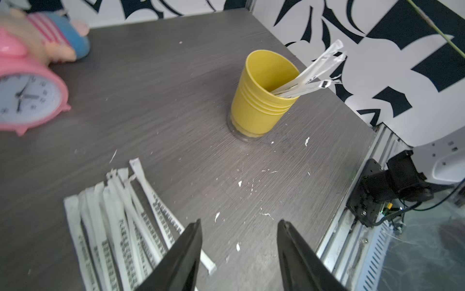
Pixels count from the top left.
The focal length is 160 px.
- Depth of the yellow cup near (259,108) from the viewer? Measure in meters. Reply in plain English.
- Looking through the camera, the yellow cup near (259,108) is about 0.288 m away.
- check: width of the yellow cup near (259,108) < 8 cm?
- no
